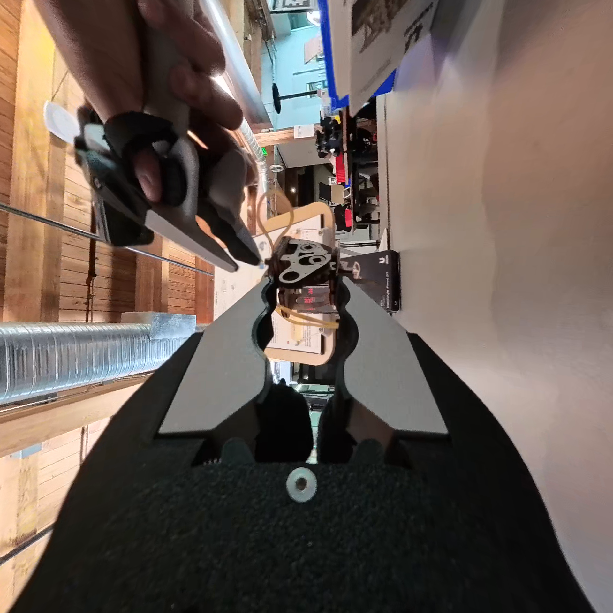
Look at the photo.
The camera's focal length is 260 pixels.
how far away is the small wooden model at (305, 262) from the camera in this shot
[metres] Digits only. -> 0.138
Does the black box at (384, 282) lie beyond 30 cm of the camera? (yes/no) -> yes
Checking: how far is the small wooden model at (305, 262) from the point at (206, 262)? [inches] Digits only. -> 187.7
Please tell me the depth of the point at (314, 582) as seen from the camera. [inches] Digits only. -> 1.5
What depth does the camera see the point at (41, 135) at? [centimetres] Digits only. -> 207.9
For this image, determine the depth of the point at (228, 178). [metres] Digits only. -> 0.182
